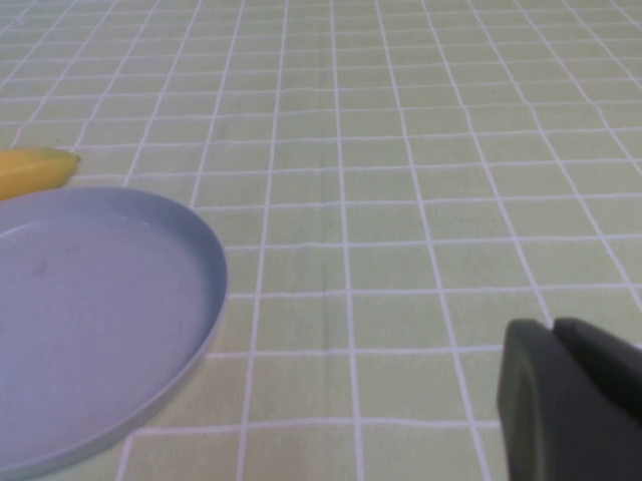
**Question:** Work out how far the surface at (217, 176) is from the camera's viewpoint. Measure in inches. Answer in JSON.
**Answer:** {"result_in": 16}

**Question:** At what distance from the camera does the surface at (608, 375) appear (inches)? Answer in JSON.
**Answer:** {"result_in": 4}

**Question:** Depth check: which is nearer the camera, the surface at (565, 147) or the surface at (546, 399)? Answer in JSON.
**Answer:** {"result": "surface at (546, 399)"}

**Question:** Estimate the distance between the camera and the surface at (58, 258). Measure in inches. Answer in JSON.
**Answer:** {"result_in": 14}

**Question:** From this vantage point, how far off is the surface at (105, 148) (inches)? Answer in JSON.
**Answer:** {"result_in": 17}

**Question:** How far are the surface at (608, 375) and the surface at (105, 148) from each other (inches)? Answer in JSON.
**Answer:** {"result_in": 16}

